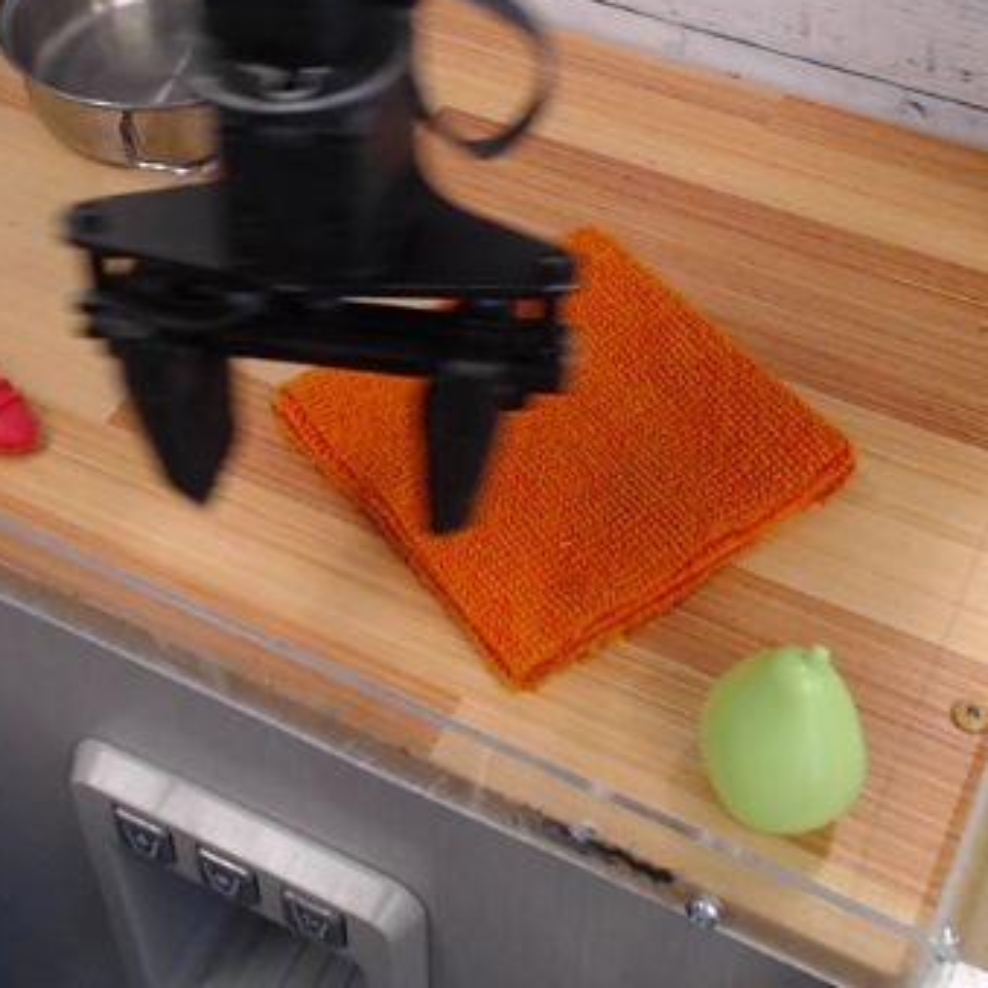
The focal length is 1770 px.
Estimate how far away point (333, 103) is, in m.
0.30
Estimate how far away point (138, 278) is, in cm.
35.3
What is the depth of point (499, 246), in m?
0.34
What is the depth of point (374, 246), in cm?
32.9
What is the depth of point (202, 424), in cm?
37.3
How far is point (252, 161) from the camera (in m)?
0.32
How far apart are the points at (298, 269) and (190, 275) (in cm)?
3.9
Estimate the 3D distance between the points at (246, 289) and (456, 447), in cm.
5.3
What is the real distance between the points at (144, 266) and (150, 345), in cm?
1.7
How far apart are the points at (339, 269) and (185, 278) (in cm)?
4.6
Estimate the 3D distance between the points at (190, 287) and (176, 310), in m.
0.008
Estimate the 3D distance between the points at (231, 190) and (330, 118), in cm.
3.2
